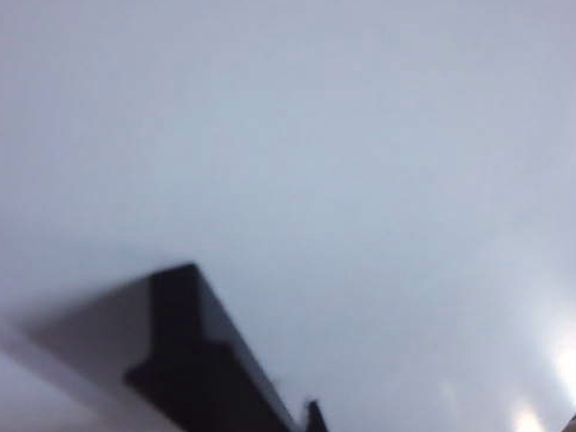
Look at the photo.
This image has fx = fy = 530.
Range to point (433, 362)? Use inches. 4.5 in
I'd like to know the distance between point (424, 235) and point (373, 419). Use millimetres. 63 mm
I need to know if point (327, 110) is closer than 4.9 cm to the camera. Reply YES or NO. NO
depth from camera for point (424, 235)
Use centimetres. 8.3 cm
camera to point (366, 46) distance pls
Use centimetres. 5.8 cm
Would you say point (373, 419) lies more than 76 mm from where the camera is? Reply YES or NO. YES
